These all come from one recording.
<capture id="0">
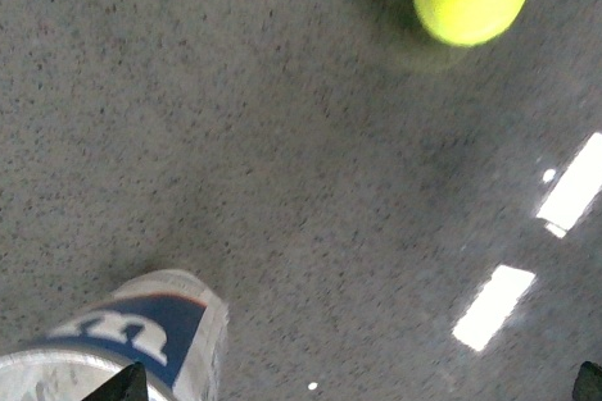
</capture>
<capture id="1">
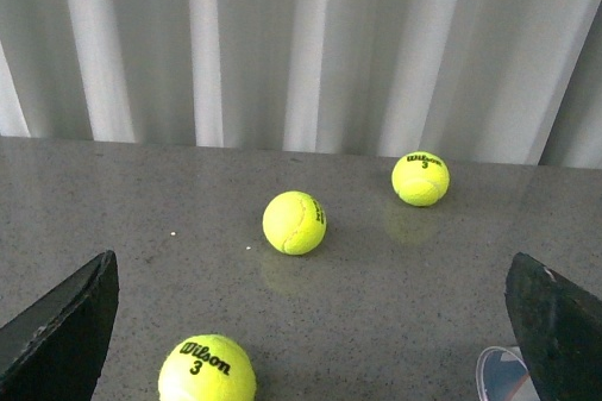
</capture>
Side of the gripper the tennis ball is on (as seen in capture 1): left
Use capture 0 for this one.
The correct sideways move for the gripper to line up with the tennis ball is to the right.
